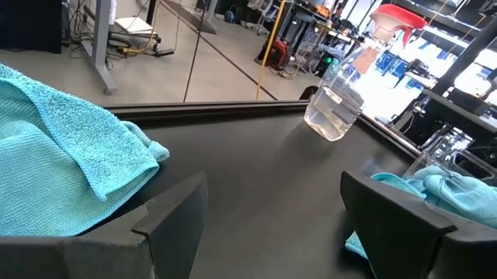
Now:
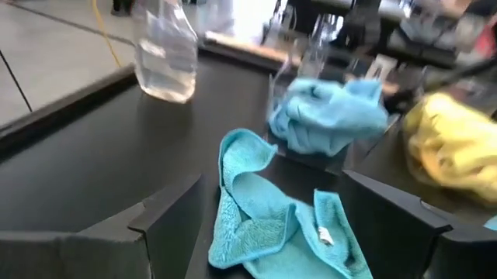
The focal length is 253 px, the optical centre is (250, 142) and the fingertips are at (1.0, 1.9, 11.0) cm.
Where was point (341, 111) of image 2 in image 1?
[484, 200]
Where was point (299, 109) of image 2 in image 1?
[440, 184]
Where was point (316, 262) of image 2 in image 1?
out of view
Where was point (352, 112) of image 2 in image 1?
[494, 206]
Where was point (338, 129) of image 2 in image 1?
[474, 213]
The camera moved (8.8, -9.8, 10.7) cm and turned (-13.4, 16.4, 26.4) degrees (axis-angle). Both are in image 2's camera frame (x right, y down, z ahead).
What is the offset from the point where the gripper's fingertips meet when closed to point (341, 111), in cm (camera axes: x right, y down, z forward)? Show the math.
In image 1: (484, 200)
Lens distortion: small
Without the rotation = (484, 200) rotated by (13.4, -16.4, -26.4) degrees = (369, 60)
Shift in y = 60 - 111 = -51 px
Pixels from centre = 60 - 142 = -82 px
Depth = (focal length * move down - pixels from centre * move ahead) / shift = (253 * (-9.8) - (-82) * 10.7) / (-51) = (-2479.4 - (-877.4)) / (-51) = -1602 / (-51) = 31.4 cm
Right of the camera = (x - centre x) * depth / focal length = (341 - 250) * 31.4 / 253 = 11.3 cm
Down from the camera = (y - centre y) * depth / focal length = (111 - 142) * 31.4 / 253 = -3.8 cm
From the fingertips = (right, down, depth) - fingertips = (11.3, -3.8, 31.4) - (1.0, 1.9, 11.0) = (10.3, -5.7, 20.4) cm
Between the fingers? no
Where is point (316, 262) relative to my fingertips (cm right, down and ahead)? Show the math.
In image 1: out of view, so can't triangulate
Estimated depth ~ 23.6 cm
Right of the camera ~ 6.2 cm
Down from the camera ~ 11.4 cm
From the fingertips = (right, down, depth) - fingertips = (6.2, 11.4, 23.6) - (1.0, 1.9, 11.0) = (5.2, 9.5, 12.6) cm
Between the fingers? no
